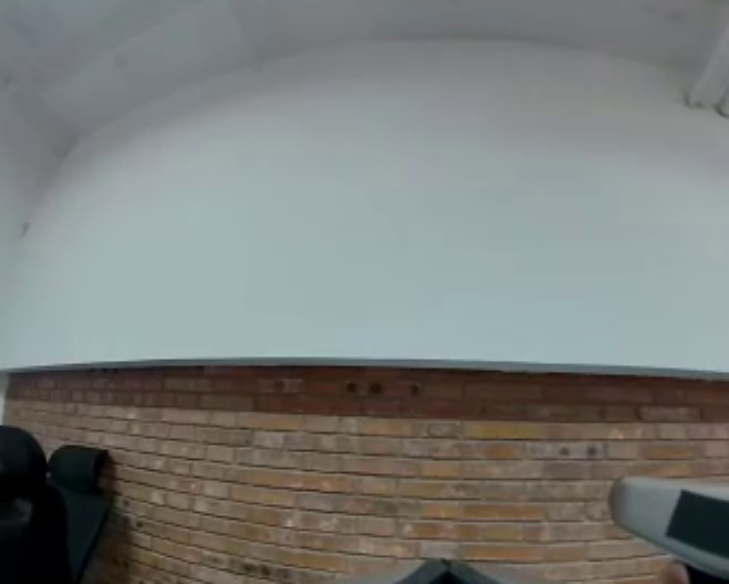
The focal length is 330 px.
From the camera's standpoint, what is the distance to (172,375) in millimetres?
1215

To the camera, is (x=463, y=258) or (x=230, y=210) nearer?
(x=463, y=258)

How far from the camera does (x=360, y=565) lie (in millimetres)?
737

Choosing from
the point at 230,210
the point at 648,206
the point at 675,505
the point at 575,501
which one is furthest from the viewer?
the point at 230,210

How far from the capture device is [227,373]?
45.10 inches

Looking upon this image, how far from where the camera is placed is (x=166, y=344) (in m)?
1.102

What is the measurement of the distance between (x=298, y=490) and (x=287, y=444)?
148 mm

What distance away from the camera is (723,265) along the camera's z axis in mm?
745

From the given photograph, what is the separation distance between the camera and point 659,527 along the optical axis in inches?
2.69

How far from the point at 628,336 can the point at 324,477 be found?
0.971m

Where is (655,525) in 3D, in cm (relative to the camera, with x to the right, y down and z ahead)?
(10.5, 7.9, 7.0)

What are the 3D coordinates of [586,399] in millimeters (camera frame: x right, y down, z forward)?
(646, 286, 794)

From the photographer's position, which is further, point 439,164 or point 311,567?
point 439,164

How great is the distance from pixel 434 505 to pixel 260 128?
5.380 feet

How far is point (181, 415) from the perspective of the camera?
112.7 centimetres

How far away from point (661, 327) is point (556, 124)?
34.13 inches

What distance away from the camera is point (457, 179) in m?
1.100

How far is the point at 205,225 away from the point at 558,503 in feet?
5.021

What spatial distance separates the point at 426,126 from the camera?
126.4 cm

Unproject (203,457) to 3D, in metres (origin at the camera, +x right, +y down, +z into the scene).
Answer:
(-0.576, 0.522, 1.028)

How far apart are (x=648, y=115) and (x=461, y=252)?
3.758ft

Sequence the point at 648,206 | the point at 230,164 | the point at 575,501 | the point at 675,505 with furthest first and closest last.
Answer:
the point at 230,164, the point at 648,206, the point at 575,501, the point at 675,505

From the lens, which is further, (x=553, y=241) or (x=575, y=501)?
(x=553, y=241)
